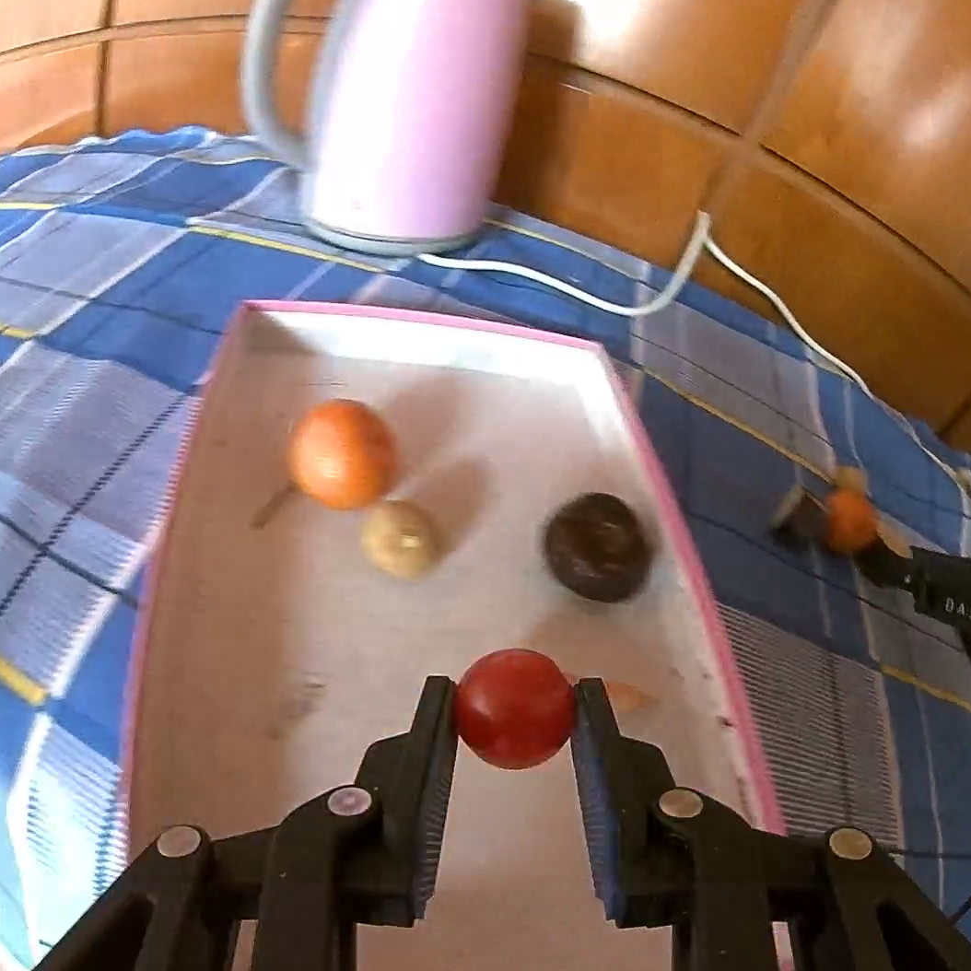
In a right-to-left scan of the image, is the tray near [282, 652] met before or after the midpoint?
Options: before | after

after

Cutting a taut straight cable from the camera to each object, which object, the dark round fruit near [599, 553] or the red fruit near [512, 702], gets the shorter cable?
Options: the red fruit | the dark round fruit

the red fruit

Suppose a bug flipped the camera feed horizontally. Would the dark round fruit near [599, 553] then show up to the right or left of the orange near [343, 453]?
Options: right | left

left

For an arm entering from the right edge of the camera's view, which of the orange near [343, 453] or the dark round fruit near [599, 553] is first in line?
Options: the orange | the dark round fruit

the dark round fruit

